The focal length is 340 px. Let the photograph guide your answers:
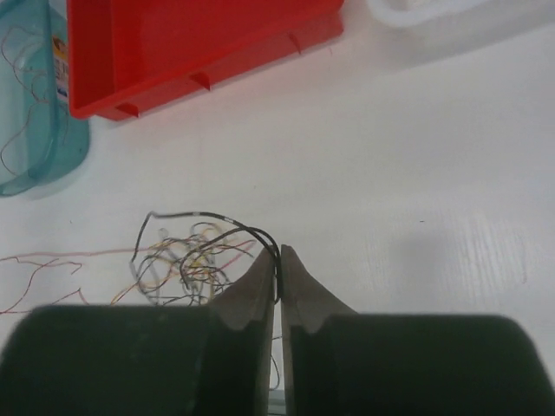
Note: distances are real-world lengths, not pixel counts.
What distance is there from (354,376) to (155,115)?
59.2cm

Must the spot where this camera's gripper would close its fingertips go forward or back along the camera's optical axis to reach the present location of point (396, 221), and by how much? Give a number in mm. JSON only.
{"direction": "forward", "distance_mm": 238}

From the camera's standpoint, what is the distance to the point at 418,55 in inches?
15.68

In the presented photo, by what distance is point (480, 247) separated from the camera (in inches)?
13.85

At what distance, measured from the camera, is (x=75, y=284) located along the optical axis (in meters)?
0.59

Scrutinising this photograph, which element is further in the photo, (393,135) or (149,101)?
(149,101)

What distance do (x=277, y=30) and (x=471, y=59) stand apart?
22.0 centimetres

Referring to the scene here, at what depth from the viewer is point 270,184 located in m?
0.46

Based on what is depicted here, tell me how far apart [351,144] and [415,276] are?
17.3 centimetres

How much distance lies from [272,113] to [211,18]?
199 mm

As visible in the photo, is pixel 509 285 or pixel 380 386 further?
pixel 509 285

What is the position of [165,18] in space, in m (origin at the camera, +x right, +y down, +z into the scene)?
(-0.196, -0.320, 0.561)

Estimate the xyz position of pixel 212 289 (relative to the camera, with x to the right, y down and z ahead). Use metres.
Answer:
(-0.097, 0.112, 0.475)

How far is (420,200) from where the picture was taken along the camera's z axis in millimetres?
380

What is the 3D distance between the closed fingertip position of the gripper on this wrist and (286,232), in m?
0.29

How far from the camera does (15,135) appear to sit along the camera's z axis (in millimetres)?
694

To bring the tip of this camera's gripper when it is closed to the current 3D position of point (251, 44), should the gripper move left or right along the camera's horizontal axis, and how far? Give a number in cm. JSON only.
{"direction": "left", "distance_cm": 3.6}

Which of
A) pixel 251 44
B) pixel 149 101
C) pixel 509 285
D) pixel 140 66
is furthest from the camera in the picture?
pixel 140 66

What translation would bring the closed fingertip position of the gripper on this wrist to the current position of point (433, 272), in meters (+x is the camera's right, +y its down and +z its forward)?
(0.167, 0.051, 0.218)

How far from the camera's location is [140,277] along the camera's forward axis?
0.53 meters

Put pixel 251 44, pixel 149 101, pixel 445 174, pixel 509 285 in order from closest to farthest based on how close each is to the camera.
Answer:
pixel 509 285 → pixel 445 174 → pixel 251 44 → pixel 149 101

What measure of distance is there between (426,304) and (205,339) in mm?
380

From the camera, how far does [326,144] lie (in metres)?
0.43

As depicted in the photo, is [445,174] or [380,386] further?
[445,174]

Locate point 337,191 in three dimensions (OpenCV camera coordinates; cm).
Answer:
(7.0, -2.2, 41.8)

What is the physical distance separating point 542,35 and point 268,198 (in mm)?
349

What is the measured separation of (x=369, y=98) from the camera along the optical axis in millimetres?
415
